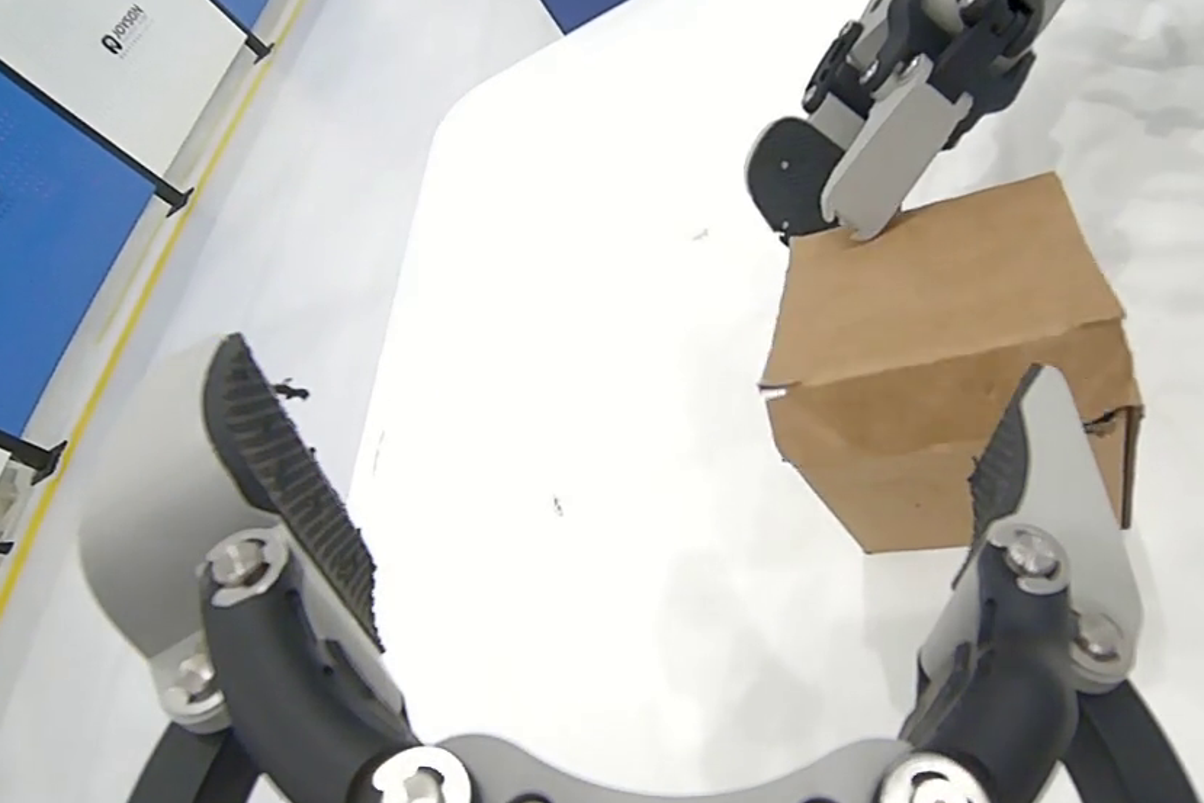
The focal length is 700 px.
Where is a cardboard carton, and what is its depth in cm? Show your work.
Pixel: (906, 339)
Edge pixels: (768, 415), (1125, 342)
Size in pixels = √((1125 - 768)² + (415 - 342)²) = 364 px
Physical size ≈ 8.4 cm
Distance = focal length · physical size / size in pixels = 700 · 8.4 / 364 = 16.2 cm
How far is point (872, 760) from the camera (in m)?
0.064
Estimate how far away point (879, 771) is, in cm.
6.2
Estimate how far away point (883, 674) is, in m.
0.223
